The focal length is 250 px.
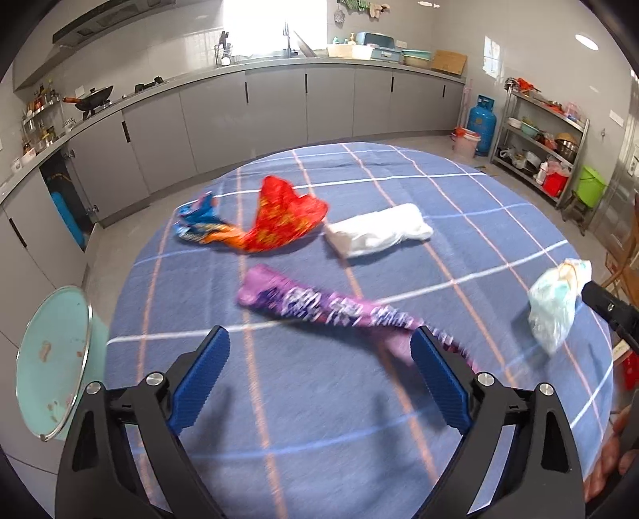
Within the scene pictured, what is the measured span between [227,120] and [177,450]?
68.28 inches

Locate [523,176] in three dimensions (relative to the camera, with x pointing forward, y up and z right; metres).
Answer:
(1.684, 0.841, 1.988)

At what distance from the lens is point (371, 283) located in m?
0.21

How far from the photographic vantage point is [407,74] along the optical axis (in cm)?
166.7

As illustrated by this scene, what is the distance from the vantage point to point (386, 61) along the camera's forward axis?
5.559 feet

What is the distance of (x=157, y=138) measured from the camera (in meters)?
1.17

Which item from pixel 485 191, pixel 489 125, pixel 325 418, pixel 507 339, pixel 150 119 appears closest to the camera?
pixel 325 418

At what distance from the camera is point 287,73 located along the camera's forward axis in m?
1.30

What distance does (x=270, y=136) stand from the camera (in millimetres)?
1591

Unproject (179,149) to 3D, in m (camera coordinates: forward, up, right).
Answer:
(1.304, 0.742, -0.919)

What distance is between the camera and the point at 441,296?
0.20 metres

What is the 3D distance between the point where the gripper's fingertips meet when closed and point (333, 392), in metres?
0.05

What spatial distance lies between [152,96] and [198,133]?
43.2cm

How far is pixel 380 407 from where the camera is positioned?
13.6cm

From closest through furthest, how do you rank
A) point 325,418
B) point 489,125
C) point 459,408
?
point 459,408 < point 325,418 < point 489,125

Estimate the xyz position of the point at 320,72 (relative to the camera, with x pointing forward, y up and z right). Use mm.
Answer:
(1392, 1367, 8)

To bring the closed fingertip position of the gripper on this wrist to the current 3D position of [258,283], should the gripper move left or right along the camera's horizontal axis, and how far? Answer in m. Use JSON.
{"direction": "left", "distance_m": 0.048}

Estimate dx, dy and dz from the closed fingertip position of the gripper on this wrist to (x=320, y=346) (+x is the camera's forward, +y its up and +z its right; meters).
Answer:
(0.038, -0.024, 0.001)

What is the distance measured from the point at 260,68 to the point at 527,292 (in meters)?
1.73

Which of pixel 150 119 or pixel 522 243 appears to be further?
pixel 150 119

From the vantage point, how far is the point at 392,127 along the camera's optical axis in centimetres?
204.0

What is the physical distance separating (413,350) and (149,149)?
5.699ft

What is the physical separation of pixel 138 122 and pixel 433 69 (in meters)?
3.10

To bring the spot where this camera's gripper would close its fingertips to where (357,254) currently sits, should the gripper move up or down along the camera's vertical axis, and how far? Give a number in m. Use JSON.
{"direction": "up", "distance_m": 0.042}

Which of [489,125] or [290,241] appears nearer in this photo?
[290,241]

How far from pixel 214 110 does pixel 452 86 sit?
250.9 centimetres

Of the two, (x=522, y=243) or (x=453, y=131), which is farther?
(x=453, y=131)
